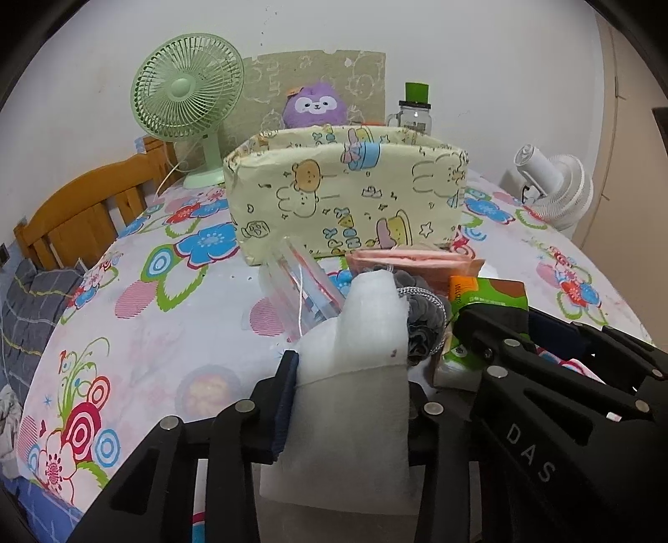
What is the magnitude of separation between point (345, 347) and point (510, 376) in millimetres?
55

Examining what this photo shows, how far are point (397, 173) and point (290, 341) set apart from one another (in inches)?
5.59

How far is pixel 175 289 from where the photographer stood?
8.03 inches

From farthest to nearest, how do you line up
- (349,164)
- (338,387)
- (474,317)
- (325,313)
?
(349,164), (325,313), (474,317), (338,387)

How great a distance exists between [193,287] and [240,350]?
9.0 cm

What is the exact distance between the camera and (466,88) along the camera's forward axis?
490 millimetres

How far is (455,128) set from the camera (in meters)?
0.578

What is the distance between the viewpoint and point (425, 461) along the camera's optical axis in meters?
0.061

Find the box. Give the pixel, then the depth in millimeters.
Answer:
[347, 201], 186 millimeters

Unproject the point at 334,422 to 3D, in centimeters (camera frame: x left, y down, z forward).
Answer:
(0.1, 4.2, 7.5)

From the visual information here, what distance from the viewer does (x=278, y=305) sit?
6.95 inches

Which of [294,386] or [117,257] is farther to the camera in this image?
[117,257]

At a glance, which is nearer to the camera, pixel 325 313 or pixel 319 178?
pixel 325 313

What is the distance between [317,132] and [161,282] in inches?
9.63

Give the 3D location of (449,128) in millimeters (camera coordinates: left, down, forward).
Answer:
(-325, -468, 578)

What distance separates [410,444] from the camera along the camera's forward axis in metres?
0.064

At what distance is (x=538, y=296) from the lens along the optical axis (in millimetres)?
182

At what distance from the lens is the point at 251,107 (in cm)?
48.8
